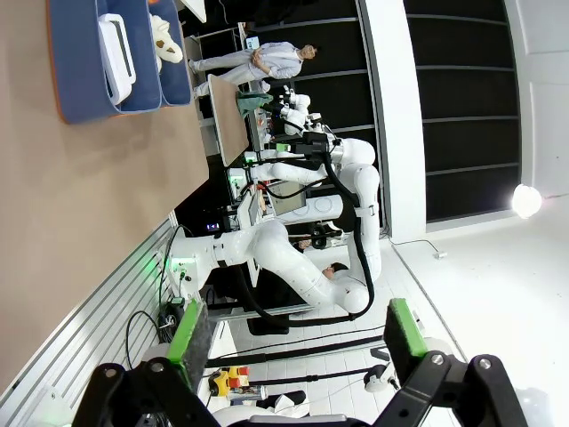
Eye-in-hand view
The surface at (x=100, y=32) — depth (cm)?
Roughly 35.4 cm
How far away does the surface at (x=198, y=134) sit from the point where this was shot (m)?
Roughly 1.073 m
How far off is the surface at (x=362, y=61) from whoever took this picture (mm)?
Roughly 3731 mm
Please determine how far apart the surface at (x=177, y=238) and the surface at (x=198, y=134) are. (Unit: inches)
Roughly 14.5 in
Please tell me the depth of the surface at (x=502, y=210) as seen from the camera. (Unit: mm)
Roughly 4159 mm
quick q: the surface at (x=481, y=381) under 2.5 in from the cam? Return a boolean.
False
